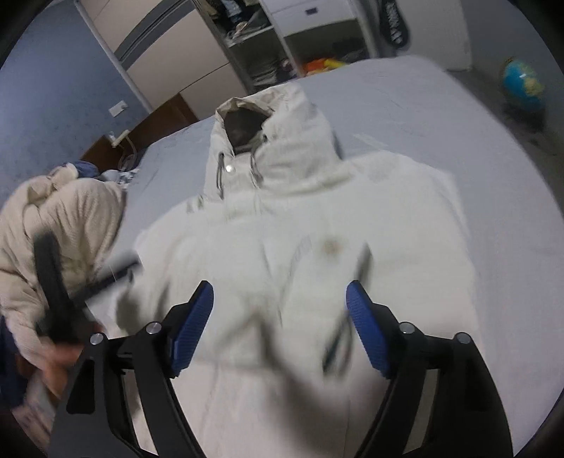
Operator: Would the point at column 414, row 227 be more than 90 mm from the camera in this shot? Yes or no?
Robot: Yes
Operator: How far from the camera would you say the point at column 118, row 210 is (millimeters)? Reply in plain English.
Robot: That's 754 mm.
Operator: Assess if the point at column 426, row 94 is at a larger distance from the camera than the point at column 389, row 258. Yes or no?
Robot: Yes
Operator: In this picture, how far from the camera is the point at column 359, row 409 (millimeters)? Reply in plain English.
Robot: It's 121 mm away.
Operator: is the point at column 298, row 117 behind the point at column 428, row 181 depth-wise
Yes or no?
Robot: Yes
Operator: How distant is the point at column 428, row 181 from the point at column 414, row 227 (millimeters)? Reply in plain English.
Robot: My estimate is 70 mm.
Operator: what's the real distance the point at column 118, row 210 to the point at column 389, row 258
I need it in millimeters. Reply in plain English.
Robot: It comes to 991 mm.
